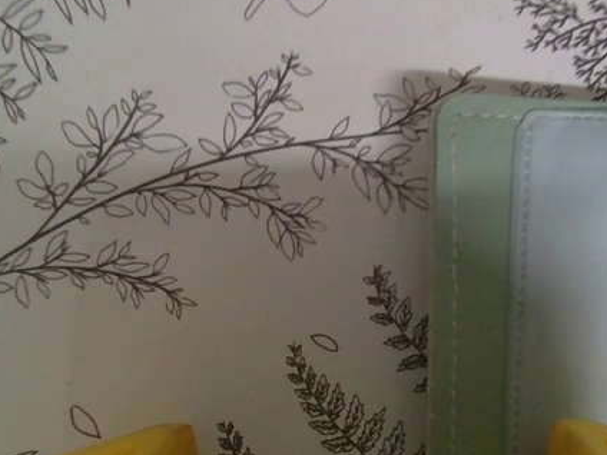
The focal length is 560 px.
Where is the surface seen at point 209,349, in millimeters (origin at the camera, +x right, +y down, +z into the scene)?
(-16, 21, 98)

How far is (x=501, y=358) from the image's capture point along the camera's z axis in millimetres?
92

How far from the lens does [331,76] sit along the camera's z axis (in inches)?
3.91

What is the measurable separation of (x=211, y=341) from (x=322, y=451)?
0.091ft

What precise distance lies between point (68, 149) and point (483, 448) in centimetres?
8.7

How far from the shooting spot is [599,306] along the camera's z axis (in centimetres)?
9.2

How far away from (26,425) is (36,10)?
70mm

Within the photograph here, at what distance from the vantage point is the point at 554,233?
9.1 centimetres

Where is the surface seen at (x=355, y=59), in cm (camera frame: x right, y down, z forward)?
(0.9, -3.0, 9.9)

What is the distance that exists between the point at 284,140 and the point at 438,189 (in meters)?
0.03

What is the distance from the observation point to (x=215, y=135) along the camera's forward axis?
0.10 metres

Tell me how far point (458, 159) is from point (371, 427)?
5.0 centimetres

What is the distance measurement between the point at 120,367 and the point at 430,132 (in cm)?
6.8

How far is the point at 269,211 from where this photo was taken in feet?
0.32

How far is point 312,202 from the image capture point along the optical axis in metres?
0.10

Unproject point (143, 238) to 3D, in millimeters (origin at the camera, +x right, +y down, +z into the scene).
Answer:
(-27, 2, 99)

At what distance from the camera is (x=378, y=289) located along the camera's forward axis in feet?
0.32

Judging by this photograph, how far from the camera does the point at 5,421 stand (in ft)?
0.32
